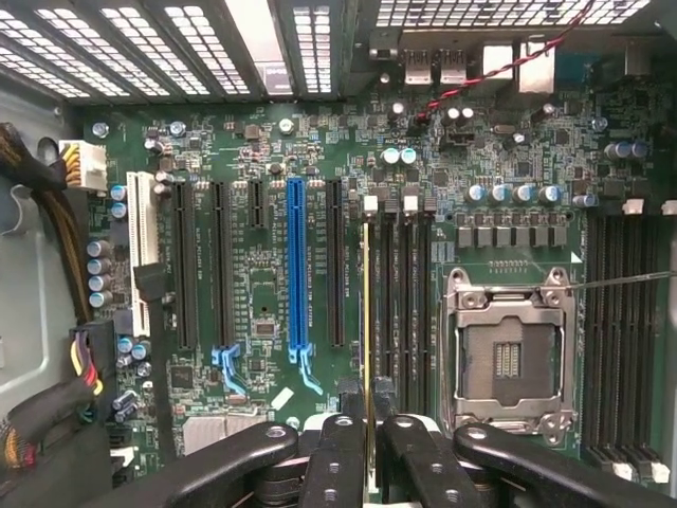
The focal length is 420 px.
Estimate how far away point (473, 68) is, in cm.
21.2
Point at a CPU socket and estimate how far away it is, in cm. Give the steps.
Pixel: (506, 357)
Endpoints: (438, 357), (574, 357)
Span in the image = 574 − 438 = 136 px
True span ≈ 7.8 cm
Depth = focal length × true span / span in the image = 420 × 7.8 / 136 = 24.1 cm
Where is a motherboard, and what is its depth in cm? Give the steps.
Pixel: (478, 243)
Endpoints: (90, 285), (638, 273)
Span in the image = √((638 − 90)² + (285 − 273)²) = 548 px
True span ≈ 30.2 cm
Depth = focal length × true span / span in the image = 420 × 30.2 / 548 = 23.1 cm
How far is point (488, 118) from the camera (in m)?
0.228
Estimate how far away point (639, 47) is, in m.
0.203
